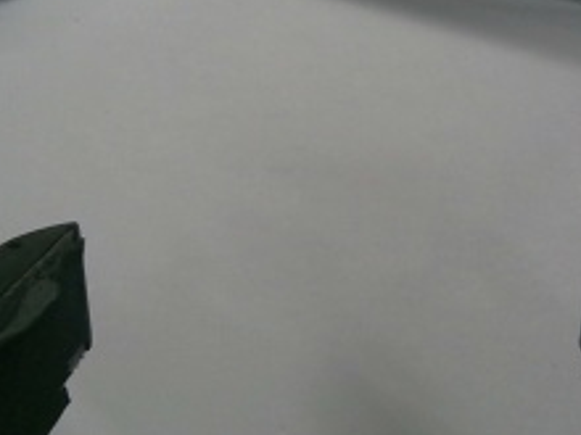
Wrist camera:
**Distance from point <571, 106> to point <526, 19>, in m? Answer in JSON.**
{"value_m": 0.051}

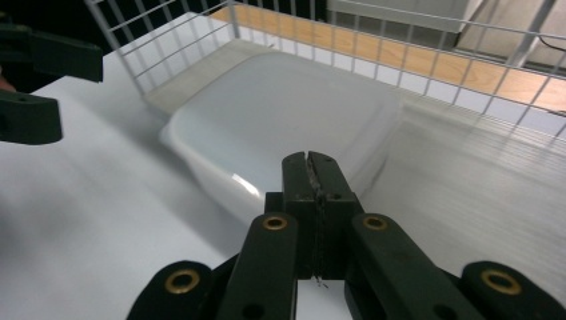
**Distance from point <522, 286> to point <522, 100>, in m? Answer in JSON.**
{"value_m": 0.319}

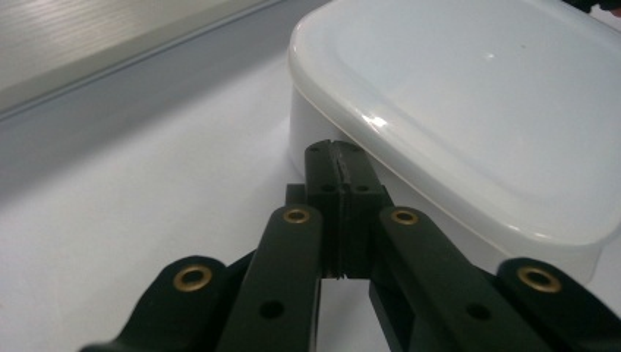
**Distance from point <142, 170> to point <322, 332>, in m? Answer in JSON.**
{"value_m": 0.105}

